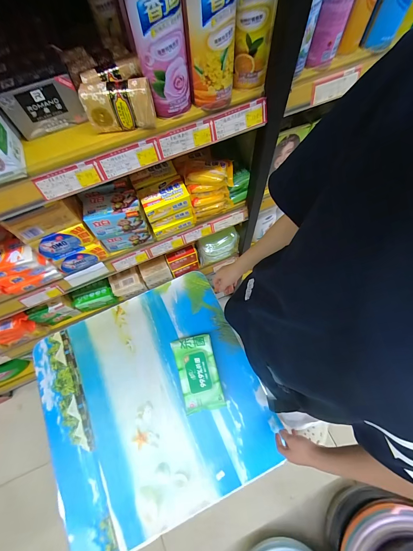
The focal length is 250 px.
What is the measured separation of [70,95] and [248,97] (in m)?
0.26

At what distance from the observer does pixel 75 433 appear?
697 mm

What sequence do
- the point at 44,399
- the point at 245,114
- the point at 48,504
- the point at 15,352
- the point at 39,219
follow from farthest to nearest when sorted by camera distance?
the point at 48,504
the point at 15,352
the point at 44,399
the point at 39,219
the point at 245,114

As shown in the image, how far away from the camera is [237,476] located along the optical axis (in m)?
0.65

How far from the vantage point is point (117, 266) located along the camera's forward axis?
0.63 meters

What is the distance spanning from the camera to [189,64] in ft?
1.13

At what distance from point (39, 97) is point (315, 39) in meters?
0.40

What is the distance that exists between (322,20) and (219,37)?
17.3 cm

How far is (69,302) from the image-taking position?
2.464ft

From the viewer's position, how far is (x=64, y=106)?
0.36 meters

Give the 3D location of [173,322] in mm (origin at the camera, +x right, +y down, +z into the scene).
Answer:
(-104, 151, 805)

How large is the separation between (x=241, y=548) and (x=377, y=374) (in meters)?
1.28

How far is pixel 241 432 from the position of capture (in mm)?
685

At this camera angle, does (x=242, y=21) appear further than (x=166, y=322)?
No

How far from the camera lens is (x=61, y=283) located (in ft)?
1.97

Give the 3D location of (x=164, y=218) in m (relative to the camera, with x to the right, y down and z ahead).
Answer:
(-0.094, -0.128, 0.568)

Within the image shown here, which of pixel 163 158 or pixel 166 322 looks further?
pixel 166 322

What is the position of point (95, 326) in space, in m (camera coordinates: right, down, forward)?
(-0.353, 0.164, 0.803)

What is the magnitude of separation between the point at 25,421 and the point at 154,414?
0.86 meters

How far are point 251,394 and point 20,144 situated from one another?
752mm

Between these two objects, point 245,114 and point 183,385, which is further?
point 183,385

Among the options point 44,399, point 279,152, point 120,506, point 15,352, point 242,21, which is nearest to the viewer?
point 242,21

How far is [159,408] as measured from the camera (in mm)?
722
